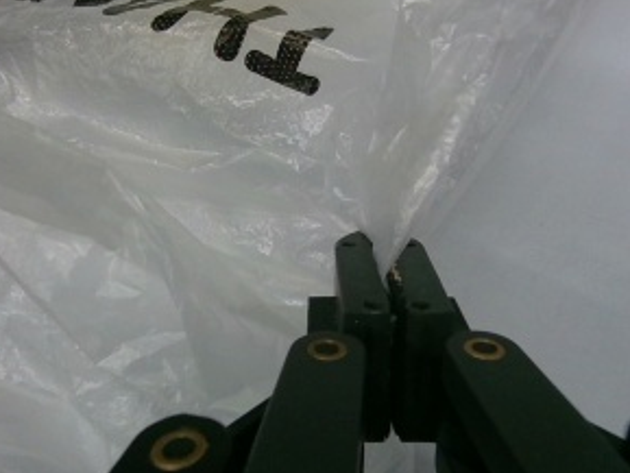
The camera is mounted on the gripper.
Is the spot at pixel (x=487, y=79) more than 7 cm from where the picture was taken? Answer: Yes
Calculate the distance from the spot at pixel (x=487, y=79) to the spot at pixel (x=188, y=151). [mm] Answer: About 106 mm
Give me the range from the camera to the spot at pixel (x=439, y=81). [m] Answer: About 0.15 m
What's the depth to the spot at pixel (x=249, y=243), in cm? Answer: About 15 cm
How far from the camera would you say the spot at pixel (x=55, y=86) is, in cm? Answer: About 18 cm
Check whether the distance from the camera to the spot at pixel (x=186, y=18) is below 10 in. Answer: Yes
